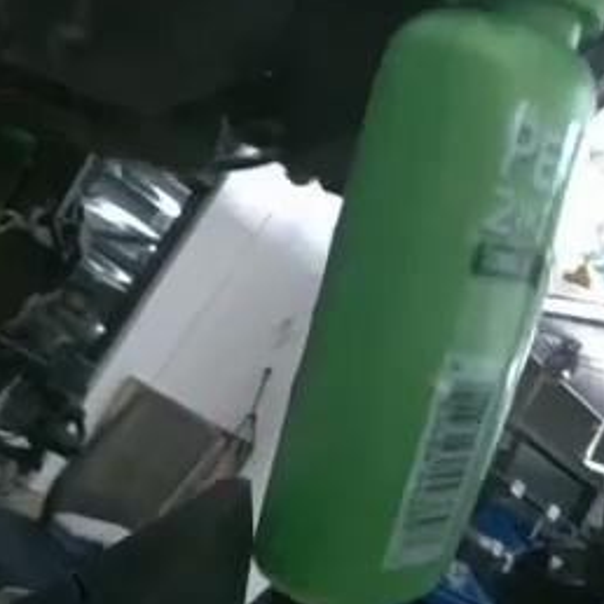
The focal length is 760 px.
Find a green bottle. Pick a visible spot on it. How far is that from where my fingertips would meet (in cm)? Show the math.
Where the fingertips would meet: at (440, 498), depth ≈ 11.0 cm
Green bottle: at (483, 99), depth ≈ 9.0 cm
Ahead = object depth − fingertip depth = 9.0 − 11.0 = -2.0 cm
Right of the fingertips ≈ 0.3 cm
Down from the fingertips ≈ -5.1 cm
Distance = √(ahead² + right² + down²) = √((-2.0)² + 0.3² + (-5.1)²) = 5.5 cm
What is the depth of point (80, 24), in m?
0.110
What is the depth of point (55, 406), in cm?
184.6
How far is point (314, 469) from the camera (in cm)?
10.1
